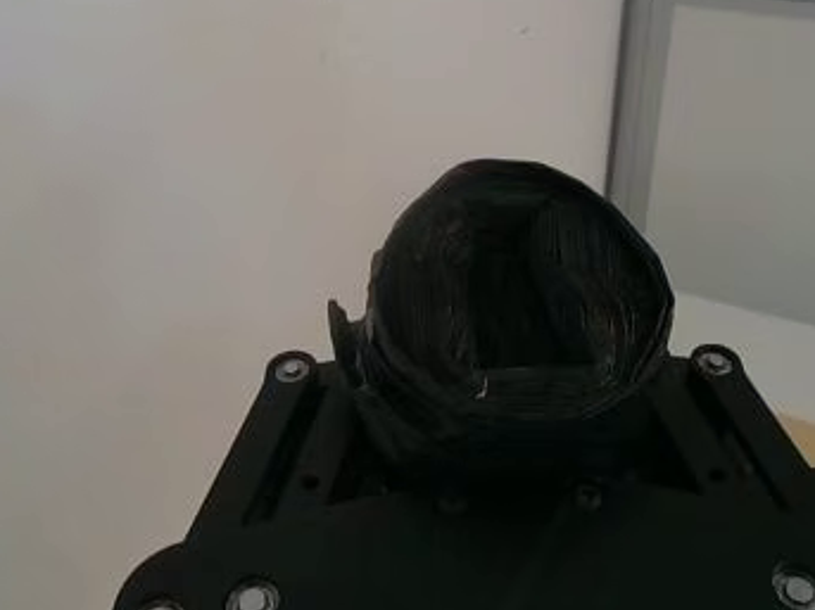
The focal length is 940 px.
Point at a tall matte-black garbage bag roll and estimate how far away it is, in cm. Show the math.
Position in the image: (507, 345)
Endpoints: (501, 162), (501, 471)
Size in the image = 471 - 162 = 309 px
Actual size ≈ 4.7 cm
Depth = focal length · actual size / size in the image = 940 · 4.7 / 309 = 14.3 cm
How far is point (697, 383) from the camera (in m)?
0.155
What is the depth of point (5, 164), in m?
0.244
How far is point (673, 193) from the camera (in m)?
1.050
